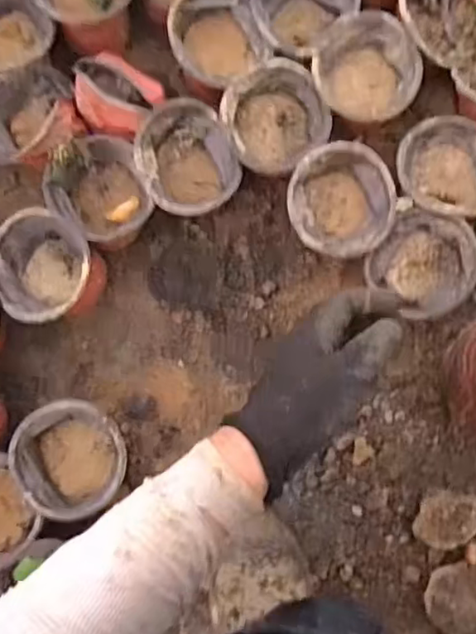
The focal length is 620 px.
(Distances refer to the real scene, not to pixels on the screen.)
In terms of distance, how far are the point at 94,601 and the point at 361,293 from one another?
0.24 metres

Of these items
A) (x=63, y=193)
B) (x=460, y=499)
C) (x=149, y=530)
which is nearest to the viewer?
(x=149, y=530)

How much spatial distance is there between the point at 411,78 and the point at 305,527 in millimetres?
436

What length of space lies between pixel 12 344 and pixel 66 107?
0.782 feet

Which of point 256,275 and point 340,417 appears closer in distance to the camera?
point 340,417

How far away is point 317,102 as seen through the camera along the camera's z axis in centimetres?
59.1

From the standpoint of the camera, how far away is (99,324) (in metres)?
0.64

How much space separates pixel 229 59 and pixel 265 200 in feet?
0.45

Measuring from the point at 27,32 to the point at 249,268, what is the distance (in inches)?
12.54

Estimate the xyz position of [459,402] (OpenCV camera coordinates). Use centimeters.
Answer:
(21.4, 8.3, 58.6)

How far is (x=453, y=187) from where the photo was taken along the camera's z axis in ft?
1.97

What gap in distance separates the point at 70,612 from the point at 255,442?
129mm

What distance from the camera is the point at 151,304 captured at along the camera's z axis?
63.1 centimetres

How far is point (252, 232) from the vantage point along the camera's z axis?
2.104 feet

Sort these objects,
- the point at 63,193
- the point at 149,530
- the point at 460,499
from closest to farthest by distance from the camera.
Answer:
the point at 149,530 < the point at 460,499 < the point at 63,193

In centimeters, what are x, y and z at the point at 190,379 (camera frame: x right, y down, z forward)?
(-4.7, 6.4, 62.1)

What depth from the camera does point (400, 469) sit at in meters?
0.58

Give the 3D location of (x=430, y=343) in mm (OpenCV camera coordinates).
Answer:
(187, 27, 599)

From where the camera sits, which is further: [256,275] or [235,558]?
[256,275]

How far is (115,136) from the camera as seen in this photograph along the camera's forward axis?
62.0cm

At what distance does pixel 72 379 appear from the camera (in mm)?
620

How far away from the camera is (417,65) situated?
0.59 meters
